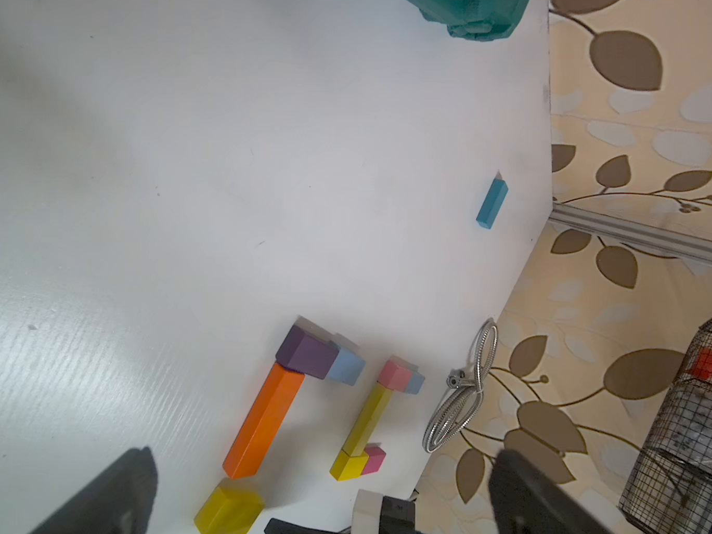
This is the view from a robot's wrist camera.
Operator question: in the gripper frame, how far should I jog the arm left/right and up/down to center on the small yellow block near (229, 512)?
Left 7.6 cm; down 20.1 cm
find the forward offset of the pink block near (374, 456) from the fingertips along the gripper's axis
Around 25.7 cm
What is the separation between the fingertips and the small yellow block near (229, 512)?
Around 23.9 cm
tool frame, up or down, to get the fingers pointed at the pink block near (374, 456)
Down
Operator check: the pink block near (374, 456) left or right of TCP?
Right
